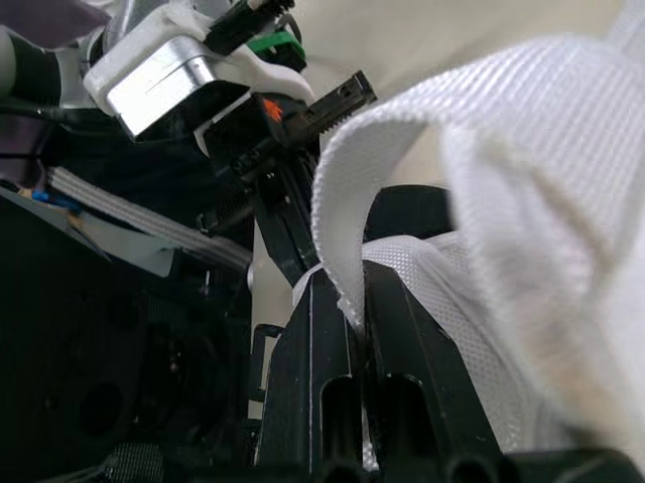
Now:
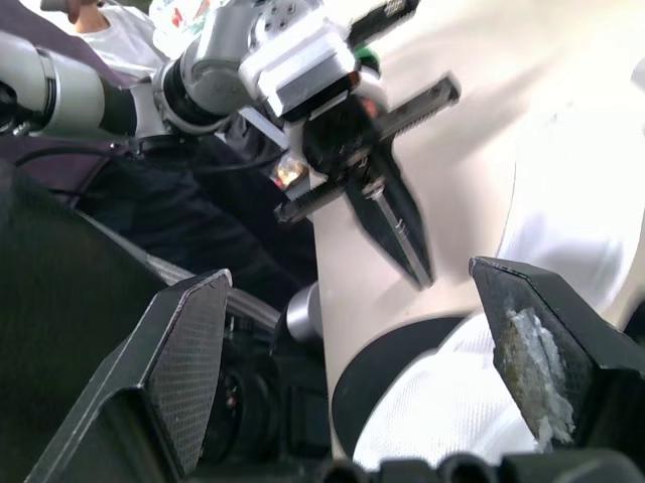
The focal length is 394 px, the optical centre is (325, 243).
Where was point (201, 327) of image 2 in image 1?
on the gripper
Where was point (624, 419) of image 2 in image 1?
on the gripper
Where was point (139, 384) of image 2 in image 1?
on the gripper
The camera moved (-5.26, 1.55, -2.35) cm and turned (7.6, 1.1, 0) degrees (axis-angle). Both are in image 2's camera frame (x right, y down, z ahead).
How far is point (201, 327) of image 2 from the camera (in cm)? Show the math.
Match in image 1: it moves with the camera, so can't triangulate
Estimated depth ~ 8.4 cm
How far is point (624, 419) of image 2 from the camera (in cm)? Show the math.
Match in image 1: it moves with the camera, so can't triangulate
Estimated depth ~ 6.0 cm
